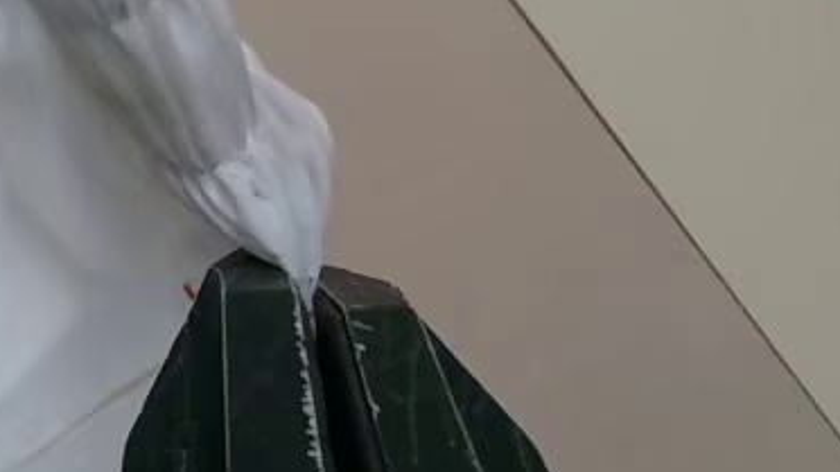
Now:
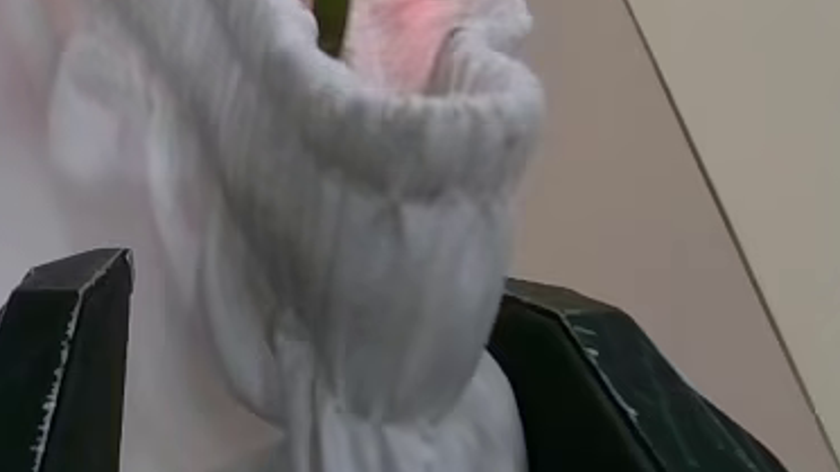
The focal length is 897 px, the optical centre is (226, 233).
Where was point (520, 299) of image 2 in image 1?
on the gripper
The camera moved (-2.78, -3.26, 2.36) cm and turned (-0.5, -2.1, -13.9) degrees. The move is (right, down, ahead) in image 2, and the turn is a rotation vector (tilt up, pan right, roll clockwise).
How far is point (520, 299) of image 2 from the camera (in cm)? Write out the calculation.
Same point in image 1: it moves with the camera, so can't triangulate
Estimated depth ≈ 7.4 cm
